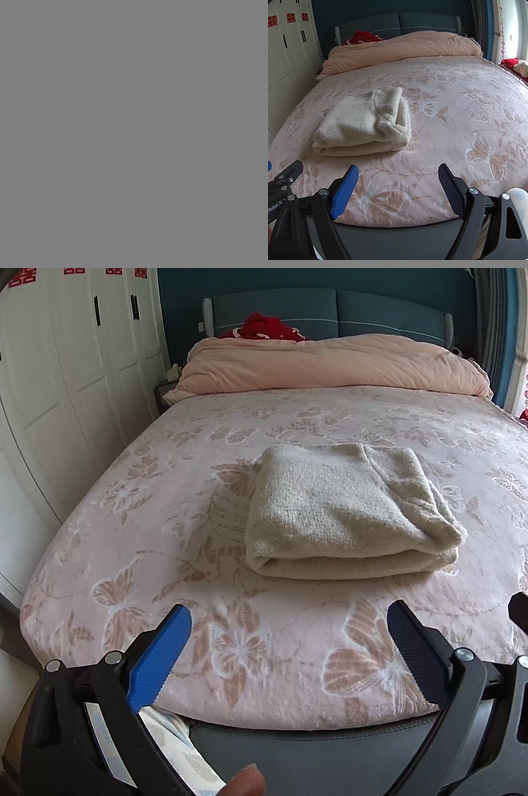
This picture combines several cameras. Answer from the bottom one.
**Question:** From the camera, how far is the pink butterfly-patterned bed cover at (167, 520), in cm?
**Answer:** 37.1

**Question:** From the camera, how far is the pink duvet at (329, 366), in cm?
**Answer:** 82.8

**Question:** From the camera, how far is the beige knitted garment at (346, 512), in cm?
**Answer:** 24.6

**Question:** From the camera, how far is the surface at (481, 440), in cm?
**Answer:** 51.7

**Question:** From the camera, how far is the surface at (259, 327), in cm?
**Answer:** 101.6

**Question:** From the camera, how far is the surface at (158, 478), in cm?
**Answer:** 46.6

